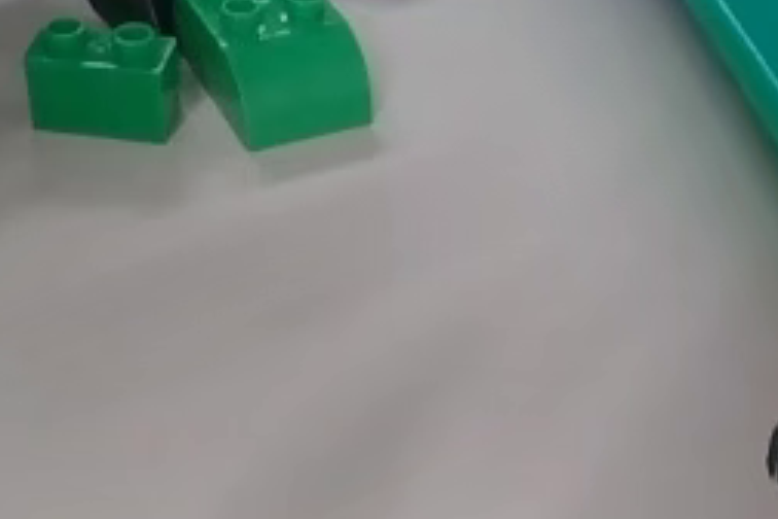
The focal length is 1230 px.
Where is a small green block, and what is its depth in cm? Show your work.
Position in the image: (100, 81)
Endpoints: (25, 76), (176, 84)
Size in pixels = √((176 - 25)² + (84 - 76)²) = 151 px
Actual size ≈ 3.3 cm
Depth = focal length · actual size / size in pixels = 1230 · 3.3 / 151 = 26.9 cm
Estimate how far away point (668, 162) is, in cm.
27.0
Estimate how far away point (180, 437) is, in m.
0.21
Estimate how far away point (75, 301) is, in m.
0.24
